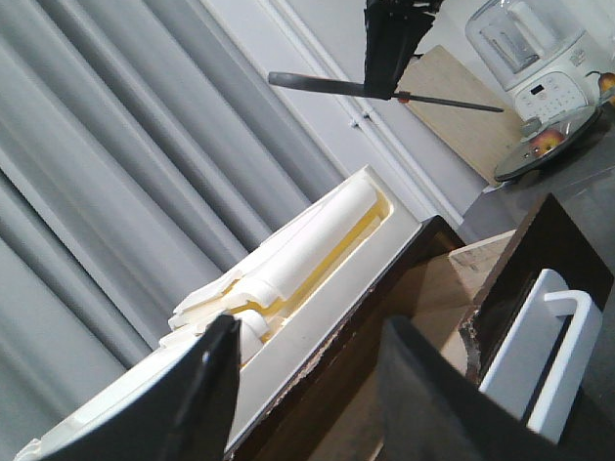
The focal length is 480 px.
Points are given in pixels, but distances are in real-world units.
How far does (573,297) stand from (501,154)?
43.15 inches

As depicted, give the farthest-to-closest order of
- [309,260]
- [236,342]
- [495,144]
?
[495,144]
[309,260]
[236,342]

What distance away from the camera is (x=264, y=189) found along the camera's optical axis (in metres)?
1.003

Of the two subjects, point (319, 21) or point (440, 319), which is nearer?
point (440, 319)

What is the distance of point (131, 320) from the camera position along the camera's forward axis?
0.753 meters

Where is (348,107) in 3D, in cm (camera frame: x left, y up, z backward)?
(-9.8, 29.3, -114.0)

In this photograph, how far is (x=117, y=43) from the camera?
37.64 inches

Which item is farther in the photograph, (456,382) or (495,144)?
(495,144)

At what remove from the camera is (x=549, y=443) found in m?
0.068

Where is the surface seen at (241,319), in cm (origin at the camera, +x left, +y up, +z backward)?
(4.4, -6.0, -32.5)

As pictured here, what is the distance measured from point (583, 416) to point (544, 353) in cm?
20.0

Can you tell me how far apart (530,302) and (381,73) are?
7.99 inches

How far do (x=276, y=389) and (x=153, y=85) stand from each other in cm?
80.1

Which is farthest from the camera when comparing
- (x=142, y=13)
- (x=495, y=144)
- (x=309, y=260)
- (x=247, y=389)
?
(x=495, y=144)

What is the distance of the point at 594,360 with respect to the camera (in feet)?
1.497

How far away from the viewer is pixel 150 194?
86.9 centimetres

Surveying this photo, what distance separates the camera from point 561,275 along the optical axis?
307mm

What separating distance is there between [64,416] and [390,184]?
0.786 meters

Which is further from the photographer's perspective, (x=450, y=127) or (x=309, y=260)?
(x=450, y=127)

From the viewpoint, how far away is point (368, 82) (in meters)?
0.378

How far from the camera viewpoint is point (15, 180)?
0.744 meters

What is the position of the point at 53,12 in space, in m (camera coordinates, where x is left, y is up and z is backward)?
(0.477, 0.410, -0.900)

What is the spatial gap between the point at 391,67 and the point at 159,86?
70.7 cm
